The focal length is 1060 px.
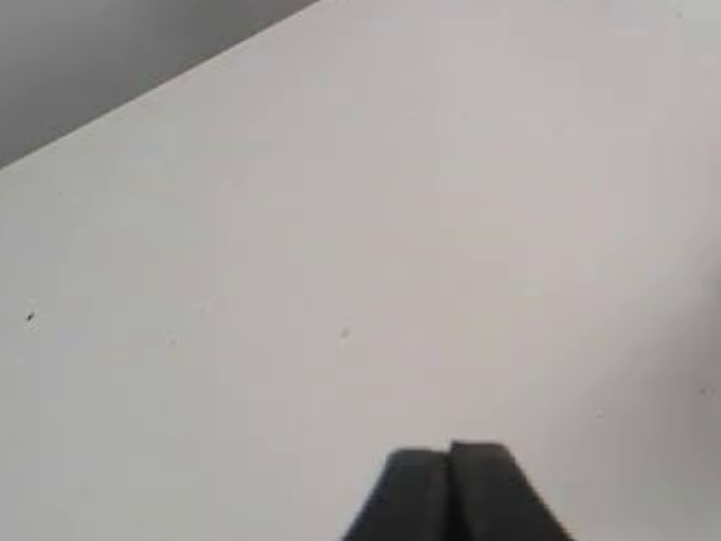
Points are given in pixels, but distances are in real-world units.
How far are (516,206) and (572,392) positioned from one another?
4.13 inches

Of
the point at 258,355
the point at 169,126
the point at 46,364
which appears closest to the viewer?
the point at 258,355

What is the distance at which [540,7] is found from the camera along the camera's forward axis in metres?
0.523

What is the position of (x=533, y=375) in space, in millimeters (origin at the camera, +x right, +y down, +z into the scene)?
(57, 35, 348)

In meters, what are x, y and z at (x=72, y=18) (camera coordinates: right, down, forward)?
(-0.182, -0.161, 0.700)

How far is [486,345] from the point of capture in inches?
14.53

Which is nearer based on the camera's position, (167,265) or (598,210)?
(598,210)

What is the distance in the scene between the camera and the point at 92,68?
722 millimetres

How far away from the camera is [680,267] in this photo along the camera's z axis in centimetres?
35.1

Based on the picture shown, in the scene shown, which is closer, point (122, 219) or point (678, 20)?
point (678, 20)

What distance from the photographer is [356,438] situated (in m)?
0.367

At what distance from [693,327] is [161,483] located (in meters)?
0.201

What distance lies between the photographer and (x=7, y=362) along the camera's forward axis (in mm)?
508

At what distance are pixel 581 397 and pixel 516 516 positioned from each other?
0.240 meters

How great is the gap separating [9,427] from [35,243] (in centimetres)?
13.5

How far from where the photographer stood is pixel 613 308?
1.154 feet

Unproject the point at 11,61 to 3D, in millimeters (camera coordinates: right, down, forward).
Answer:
(-222, -133, 705)

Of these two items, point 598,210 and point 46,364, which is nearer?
point 598,210

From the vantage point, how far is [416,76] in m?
0.529

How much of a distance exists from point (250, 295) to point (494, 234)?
0.113 metres

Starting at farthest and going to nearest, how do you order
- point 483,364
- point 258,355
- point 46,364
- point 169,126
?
point 169,126 > point 46,364 > point 258,355 > point 483,364

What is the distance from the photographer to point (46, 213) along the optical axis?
0.596 meters

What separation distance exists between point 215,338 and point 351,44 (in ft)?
0.700
